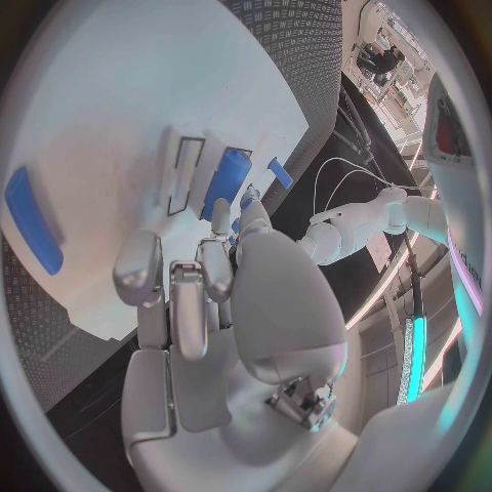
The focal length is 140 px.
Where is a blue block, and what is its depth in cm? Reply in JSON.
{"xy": [226, 179], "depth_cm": 10.9}
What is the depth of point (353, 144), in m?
0.47
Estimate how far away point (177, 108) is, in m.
0.06
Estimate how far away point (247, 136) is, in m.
0.13
